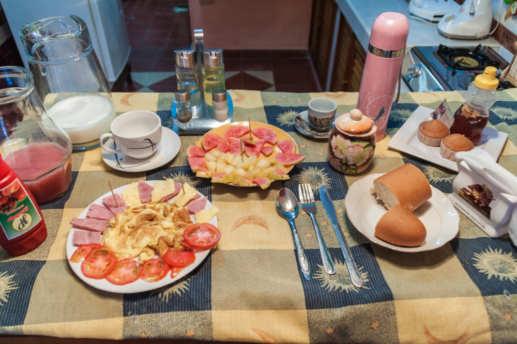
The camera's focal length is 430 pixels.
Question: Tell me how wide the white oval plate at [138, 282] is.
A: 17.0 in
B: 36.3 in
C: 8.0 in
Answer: C

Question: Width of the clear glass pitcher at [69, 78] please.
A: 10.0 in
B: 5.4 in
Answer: B

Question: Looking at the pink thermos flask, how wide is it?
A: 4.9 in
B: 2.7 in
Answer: B

